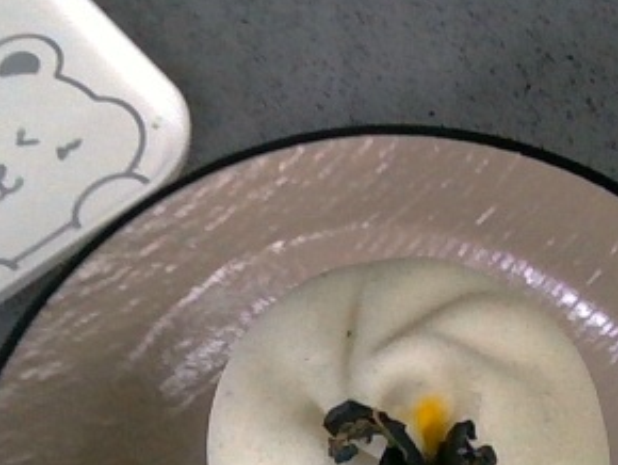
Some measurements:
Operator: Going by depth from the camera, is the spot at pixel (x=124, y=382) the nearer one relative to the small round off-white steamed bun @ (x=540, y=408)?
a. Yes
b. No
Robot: b
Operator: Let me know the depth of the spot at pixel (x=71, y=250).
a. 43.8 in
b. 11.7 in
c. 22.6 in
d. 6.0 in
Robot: b
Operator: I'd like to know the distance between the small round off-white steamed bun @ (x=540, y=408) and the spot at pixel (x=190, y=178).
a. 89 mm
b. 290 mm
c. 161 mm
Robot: c
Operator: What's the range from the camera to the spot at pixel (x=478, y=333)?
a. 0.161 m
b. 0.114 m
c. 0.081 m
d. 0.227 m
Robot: b
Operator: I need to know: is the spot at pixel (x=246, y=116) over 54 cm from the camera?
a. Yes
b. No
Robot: b
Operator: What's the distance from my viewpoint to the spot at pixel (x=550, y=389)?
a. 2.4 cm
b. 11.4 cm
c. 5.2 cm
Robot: b
